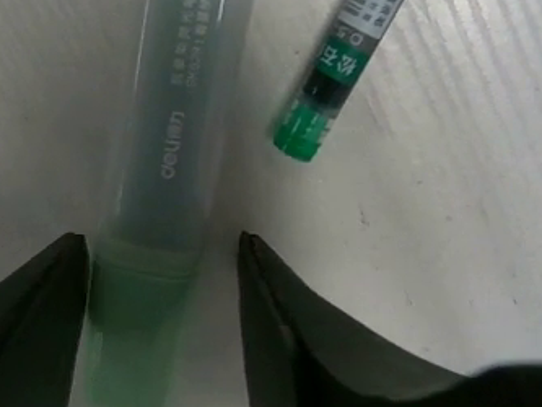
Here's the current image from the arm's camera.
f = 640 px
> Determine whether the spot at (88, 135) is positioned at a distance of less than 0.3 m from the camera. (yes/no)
yes
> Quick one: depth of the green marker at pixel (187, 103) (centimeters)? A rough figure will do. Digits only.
13
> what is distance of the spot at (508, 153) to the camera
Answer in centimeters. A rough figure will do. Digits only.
14
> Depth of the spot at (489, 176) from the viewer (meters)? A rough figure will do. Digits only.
0.15
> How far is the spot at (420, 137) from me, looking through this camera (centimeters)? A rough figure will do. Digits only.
14
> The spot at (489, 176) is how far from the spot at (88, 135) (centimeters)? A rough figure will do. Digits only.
9
